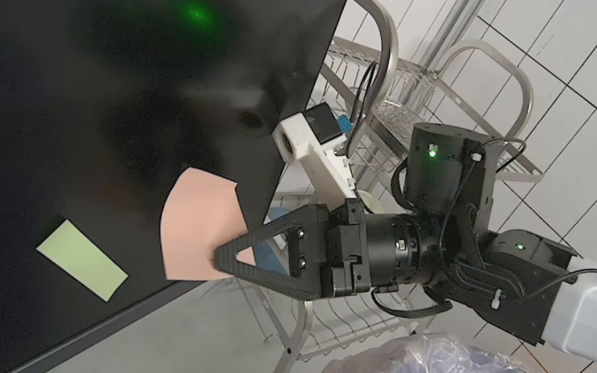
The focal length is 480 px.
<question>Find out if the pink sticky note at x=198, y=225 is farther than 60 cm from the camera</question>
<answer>No</answer>
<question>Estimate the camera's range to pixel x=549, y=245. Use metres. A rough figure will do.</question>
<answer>0.34 m</answer>
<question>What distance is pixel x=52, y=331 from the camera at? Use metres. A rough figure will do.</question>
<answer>0.29 m</answer>
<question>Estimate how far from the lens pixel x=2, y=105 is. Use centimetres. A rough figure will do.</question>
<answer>20 cm</answer>
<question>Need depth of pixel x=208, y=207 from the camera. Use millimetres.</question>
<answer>332 mm</answer>
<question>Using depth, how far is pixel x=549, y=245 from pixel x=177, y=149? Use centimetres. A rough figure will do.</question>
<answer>26 cm</answer>
